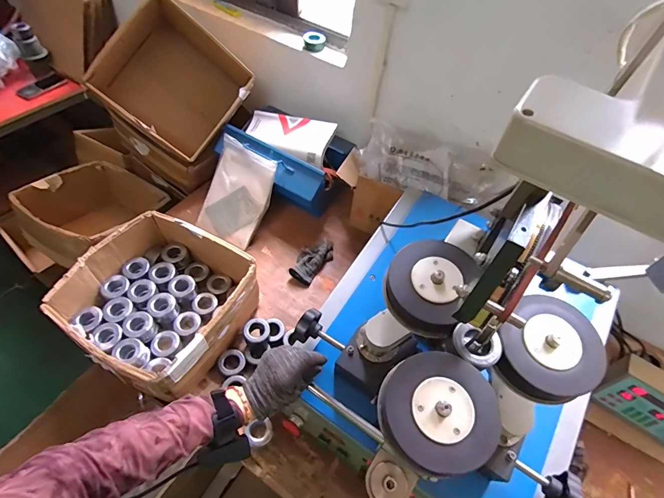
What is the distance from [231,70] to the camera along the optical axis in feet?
4.245

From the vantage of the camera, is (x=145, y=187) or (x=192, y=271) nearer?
(x=192, y=271)

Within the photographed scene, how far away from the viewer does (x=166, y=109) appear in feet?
4.146

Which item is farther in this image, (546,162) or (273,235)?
(273,235)

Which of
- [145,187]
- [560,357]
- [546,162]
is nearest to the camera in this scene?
[546,162]

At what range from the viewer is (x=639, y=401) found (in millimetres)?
792

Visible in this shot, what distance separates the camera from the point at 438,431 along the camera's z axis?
413 mm

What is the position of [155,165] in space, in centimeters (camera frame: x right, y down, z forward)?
(-58.9, -27.9, 119.4)

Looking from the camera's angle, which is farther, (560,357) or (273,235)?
(273,235)

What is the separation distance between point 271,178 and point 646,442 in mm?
1103

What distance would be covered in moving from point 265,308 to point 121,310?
1.100 ft

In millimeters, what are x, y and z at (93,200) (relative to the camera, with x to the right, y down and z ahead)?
(-818, -167, 1226)

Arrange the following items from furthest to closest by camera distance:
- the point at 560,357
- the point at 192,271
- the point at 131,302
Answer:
the point at 192,271 → the point at 131,302 → the point at 560,357

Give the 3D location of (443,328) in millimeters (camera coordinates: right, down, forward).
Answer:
(150, 107, 488)

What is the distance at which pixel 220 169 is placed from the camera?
3.462 ft

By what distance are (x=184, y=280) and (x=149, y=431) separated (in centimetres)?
49.9

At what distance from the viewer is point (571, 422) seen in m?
0.628

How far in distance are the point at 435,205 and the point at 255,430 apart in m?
0.627

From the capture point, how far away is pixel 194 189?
3.765 feet

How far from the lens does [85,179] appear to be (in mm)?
1173

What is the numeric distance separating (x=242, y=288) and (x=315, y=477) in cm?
41.1

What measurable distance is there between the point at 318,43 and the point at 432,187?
20.43 inches

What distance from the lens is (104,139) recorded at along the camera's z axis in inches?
54.56
